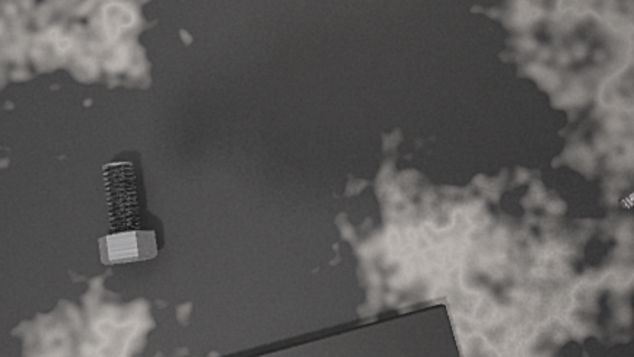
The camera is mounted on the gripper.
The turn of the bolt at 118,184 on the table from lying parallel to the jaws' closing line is 82 deg.
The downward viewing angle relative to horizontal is 83 deg.
